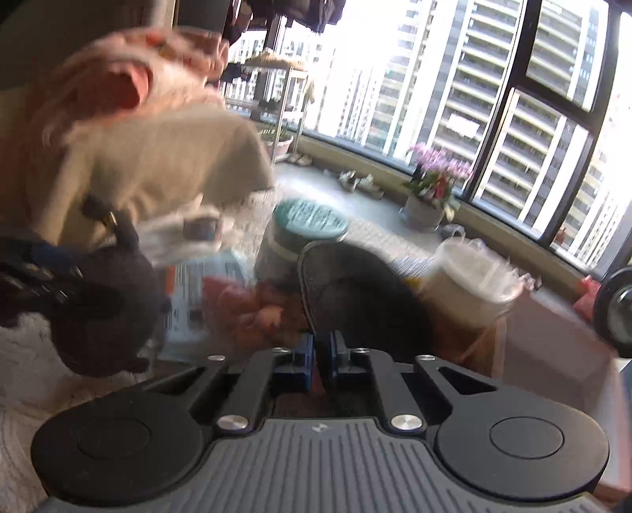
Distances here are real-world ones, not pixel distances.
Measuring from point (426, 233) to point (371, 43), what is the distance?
62.62 inches

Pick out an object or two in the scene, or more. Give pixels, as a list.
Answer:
- black cap (356, 292)

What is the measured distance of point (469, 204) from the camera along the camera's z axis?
6.245ft

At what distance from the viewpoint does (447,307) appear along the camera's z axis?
187 millimetres

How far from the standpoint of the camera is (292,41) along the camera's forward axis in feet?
6.779

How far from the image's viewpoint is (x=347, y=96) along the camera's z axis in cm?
214.5

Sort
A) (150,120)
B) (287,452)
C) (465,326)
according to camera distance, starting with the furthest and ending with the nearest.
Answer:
(150,120) > (465,326) > (287,452)

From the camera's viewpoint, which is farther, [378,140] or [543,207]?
[378,140]

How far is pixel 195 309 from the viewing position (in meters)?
0.219

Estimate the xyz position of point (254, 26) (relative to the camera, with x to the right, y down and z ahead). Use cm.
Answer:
(-64.2, -228.8, 202.7)

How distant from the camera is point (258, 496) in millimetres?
37

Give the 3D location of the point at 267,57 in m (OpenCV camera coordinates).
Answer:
(-0.419, -1.616, 1.799)

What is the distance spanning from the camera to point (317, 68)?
6.871 ft

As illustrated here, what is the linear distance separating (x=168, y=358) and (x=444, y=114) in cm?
228.7

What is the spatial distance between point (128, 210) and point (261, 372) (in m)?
0.301

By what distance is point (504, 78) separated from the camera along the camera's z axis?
141.5 cm

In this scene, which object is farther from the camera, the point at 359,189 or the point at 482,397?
the point at 359,189

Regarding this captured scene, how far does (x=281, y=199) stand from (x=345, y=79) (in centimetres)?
221.5
